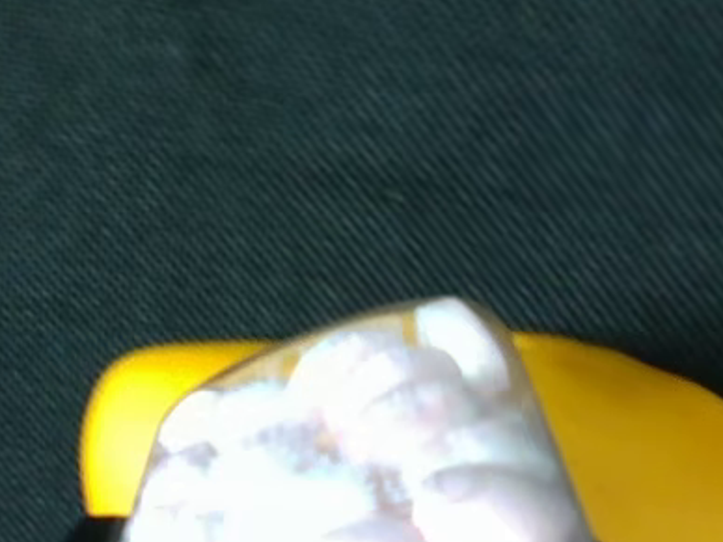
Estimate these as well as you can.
(1) How much distance separates the camera from the spot at [142, 30] in cm? A rough figure will do. Answer in a sentence.
Solution: The depth of the spot at [142, 30] is 20 centimeters.
(2) Which has the larger distance to the camera, the mango near [692, 488] or the spot at [267, 177]? Answer in a sentence.
Solution: In terms of distance to the camera, between the mango near [692, 488] and the spot at [267, 177] the larger belongs to the spot at [267, 177].
(3) depth of the spot at [599, 47]
Give it in cm. A rough figure will do. Answer in a sentence.
Solution: The range from the camera to the spot at [599, 47] is 20 centimeters.
(4) camera to the spot at [243, 28] distance pls
Give it in cm. A rough figure will do. Answer in a sentence.
Solution: From the lens, the spot at [243, 28] is about 20 centimeters away.
